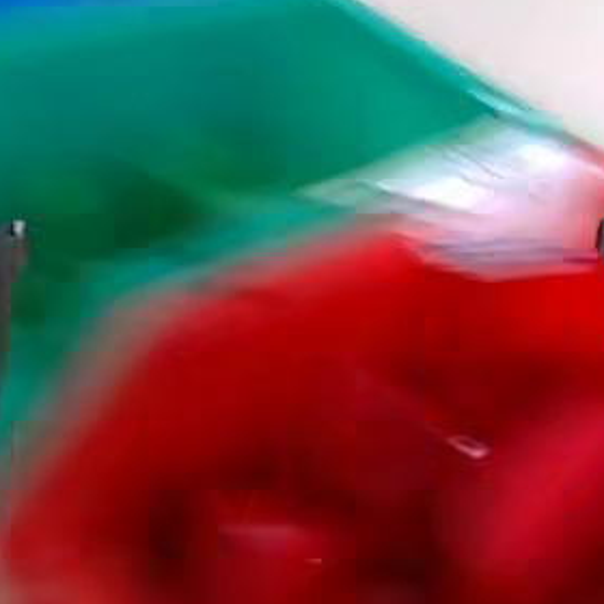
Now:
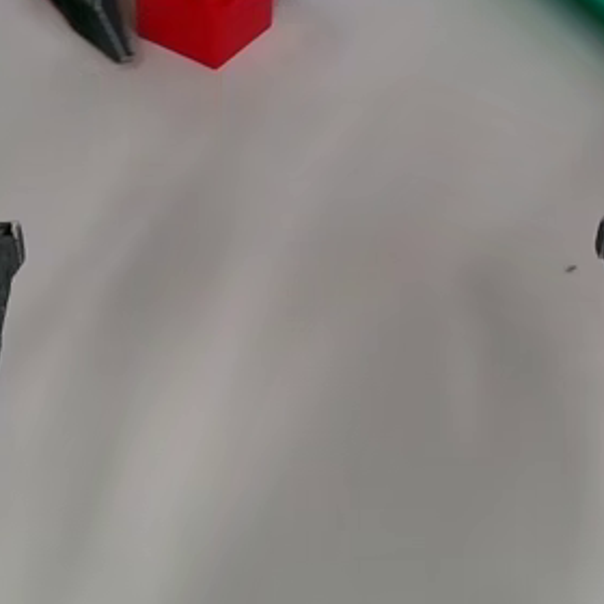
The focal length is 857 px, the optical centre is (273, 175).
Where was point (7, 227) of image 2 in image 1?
on the gripper
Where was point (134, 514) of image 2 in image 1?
out of view
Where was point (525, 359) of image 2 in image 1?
out of view
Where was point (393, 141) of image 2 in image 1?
out of view
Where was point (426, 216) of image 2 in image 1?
out of view
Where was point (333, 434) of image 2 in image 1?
out of view
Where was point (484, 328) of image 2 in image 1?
out of view
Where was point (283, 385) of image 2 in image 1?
out of view
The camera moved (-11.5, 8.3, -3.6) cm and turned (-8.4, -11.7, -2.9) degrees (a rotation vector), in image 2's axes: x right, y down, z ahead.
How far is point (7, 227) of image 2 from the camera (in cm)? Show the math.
Same point in image 1: it moves with the camera, so can't triangulate
Depth ≈ 9.6 cm
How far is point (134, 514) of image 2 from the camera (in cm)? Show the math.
Same point in image 1: out of view, so can't triangulate
Depth ≈ 15.3 cm
